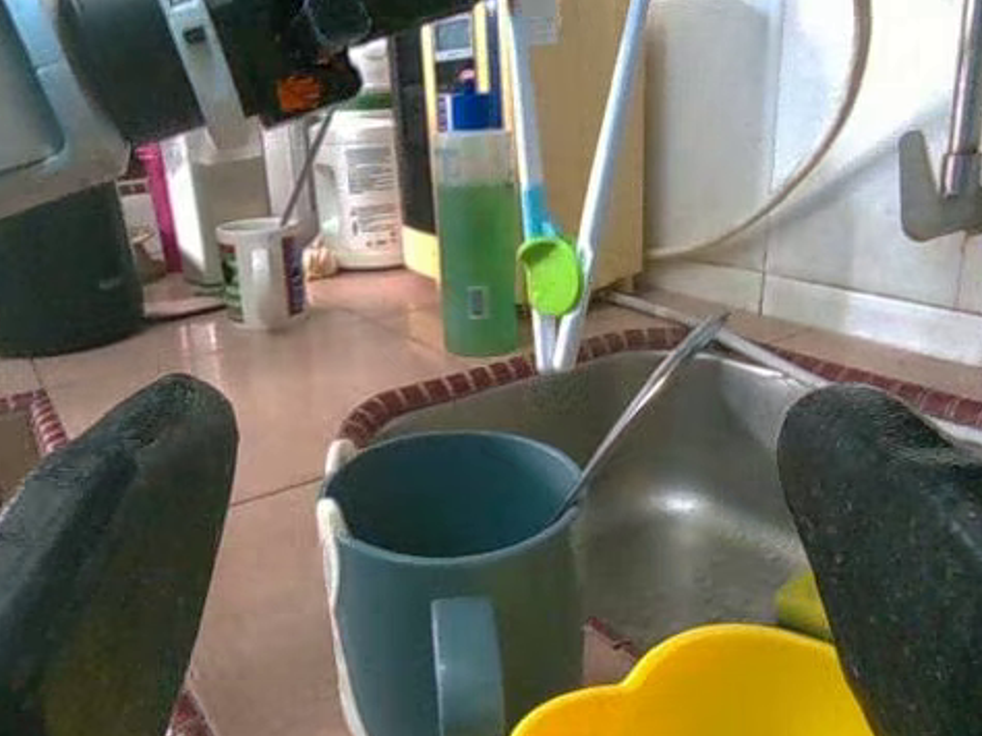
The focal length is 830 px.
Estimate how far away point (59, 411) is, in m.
0.61
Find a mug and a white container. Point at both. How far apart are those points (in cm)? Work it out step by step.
Mug: at (448, 525), depth ≈ 29.7 cm
White container: at (357, 175), depth ≈ 95.1 cm
Difference in the image plane ≈ 30.2 cm
Depth difference = 95.1 − 29.7 = 65.4 cm
Straight-line distance = √(difference in the image plane² + depth difference²) = √(30.2² + 65.4²) = 72.0 cm
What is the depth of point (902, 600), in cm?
7.4
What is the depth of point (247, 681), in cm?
32.0
